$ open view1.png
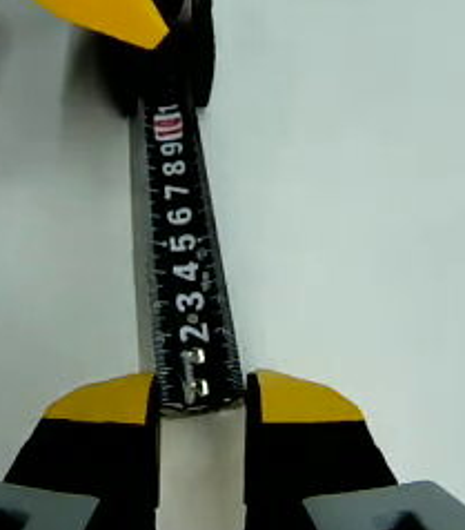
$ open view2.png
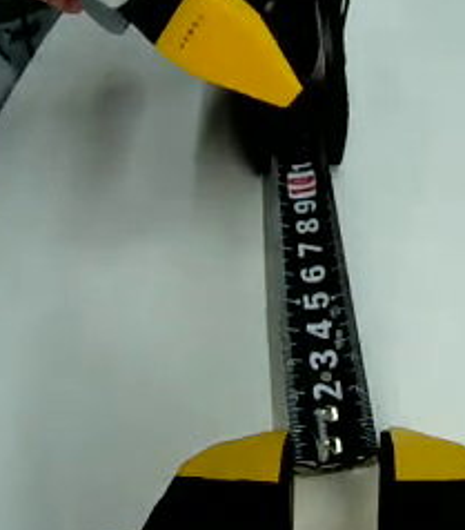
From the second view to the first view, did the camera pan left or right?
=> right
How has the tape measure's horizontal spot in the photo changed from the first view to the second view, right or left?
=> right
